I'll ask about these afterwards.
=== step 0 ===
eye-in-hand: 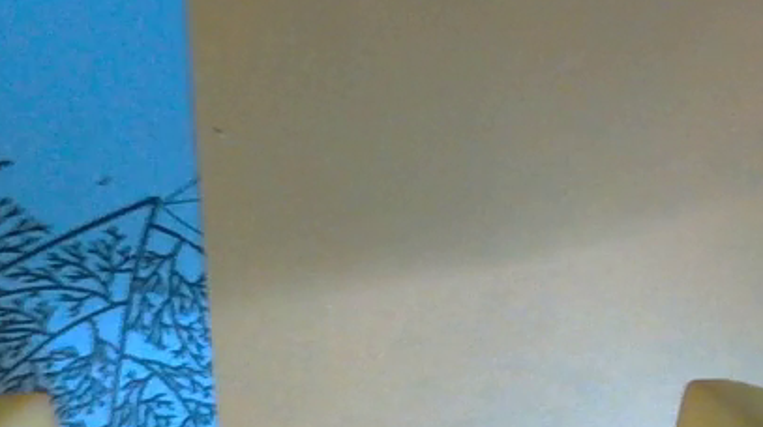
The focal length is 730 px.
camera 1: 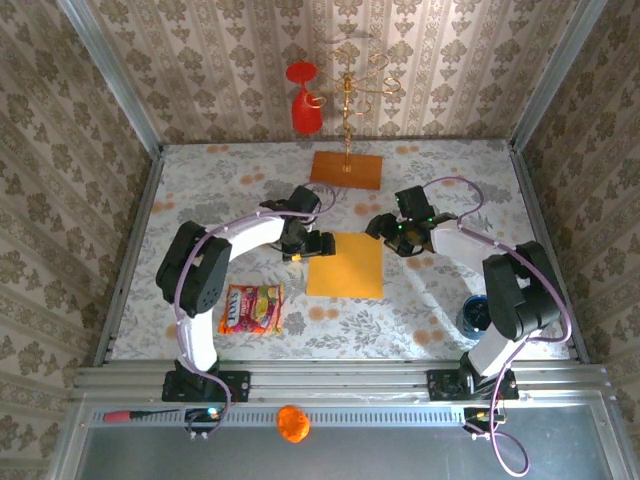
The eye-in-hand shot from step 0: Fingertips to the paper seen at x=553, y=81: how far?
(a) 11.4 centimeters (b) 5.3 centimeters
(b) 5.3 centimeters
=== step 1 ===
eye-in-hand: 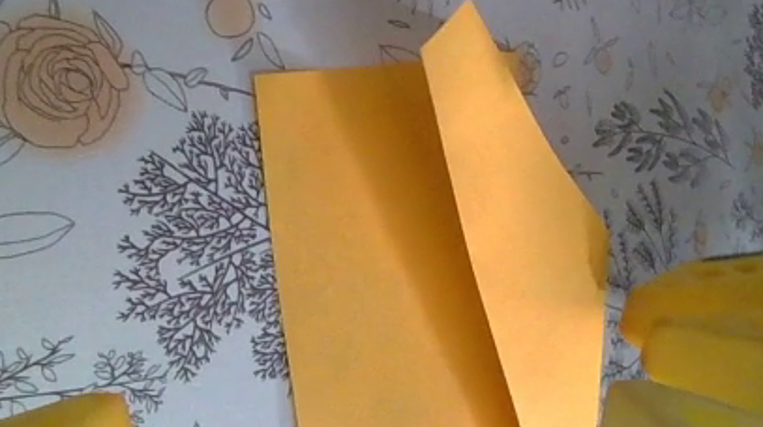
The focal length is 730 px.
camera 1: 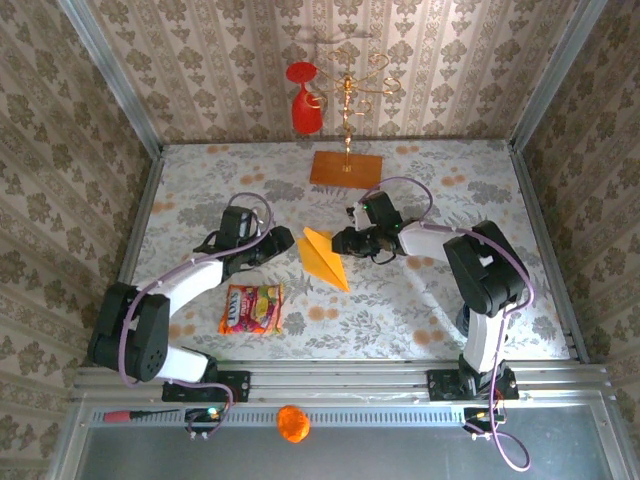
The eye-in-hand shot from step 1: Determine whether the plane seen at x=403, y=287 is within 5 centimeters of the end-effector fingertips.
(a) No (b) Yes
(a) No
